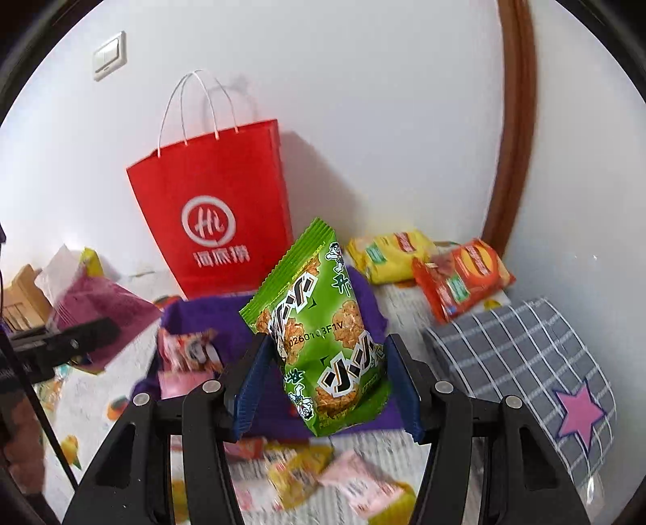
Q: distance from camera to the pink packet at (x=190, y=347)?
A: approximately 276 millimeters
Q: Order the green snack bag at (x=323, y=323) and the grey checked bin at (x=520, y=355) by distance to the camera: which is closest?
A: the green snack bag
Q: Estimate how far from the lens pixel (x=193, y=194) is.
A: approximately 293 millimeters
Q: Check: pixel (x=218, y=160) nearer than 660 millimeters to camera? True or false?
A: true
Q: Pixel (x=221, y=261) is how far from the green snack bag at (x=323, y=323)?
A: approximately 336 millimeters
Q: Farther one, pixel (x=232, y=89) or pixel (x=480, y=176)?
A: pixel (x=480, y=176)
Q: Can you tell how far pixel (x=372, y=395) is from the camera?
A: approximately 92 millimeters
